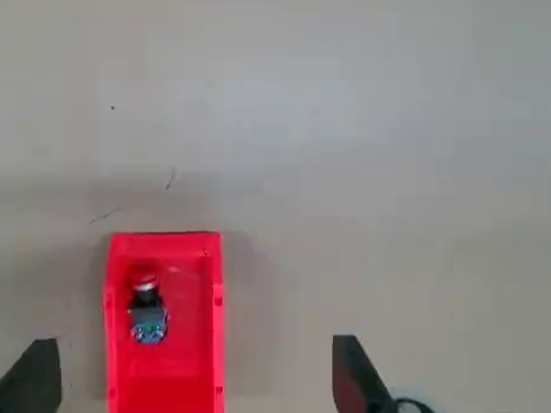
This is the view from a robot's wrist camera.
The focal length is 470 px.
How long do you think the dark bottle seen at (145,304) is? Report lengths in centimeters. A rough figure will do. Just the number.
7
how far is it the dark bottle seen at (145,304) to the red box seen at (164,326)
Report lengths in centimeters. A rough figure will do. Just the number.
3
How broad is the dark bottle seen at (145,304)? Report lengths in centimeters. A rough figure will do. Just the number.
4
